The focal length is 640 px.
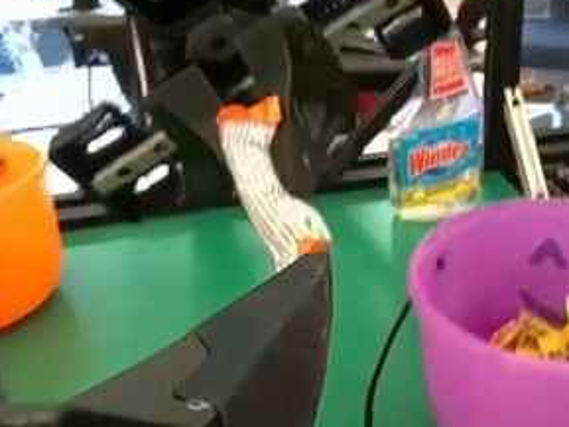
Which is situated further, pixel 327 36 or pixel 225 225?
pixel 225 225

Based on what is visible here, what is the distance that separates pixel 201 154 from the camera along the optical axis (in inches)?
11.79

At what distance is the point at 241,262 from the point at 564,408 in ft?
1.289

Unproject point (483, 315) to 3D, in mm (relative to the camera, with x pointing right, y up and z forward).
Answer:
(150, -77, 467)

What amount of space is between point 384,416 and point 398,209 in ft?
0.913

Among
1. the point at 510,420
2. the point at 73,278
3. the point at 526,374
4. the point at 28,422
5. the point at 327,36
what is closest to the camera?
the point at 28,422

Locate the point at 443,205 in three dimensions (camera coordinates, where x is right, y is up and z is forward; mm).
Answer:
(173, 9, 673)

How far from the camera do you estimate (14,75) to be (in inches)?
132.33

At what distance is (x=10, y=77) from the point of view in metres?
3.359

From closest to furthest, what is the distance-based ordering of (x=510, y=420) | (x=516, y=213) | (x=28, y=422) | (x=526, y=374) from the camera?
(x=28, y=422)
(x=526, y=374)
(x=510, y=420)
(x=516, y=213)

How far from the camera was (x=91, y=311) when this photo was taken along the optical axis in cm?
61.7

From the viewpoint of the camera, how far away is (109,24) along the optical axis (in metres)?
1.106

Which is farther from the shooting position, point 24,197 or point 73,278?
point 73,278

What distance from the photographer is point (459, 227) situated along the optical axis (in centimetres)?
43.8

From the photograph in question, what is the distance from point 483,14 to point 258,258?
1.183 feet

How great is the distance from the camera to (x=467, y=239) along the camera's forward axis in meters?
0.443

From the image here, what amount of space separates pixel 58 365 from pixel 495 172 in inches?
20.46

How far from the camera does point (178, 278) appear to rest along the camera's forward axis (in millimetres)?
646

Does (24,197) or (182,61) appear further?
(24,197)

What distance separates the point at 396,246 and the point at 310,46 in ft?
1.355

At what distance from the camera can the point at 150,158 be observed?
302 mm

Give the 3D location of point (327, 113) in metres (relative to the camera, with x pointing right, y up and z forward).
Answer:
(0.020, 0.044, 0.279)

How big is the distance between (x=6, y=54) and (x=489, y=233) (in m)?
3.331
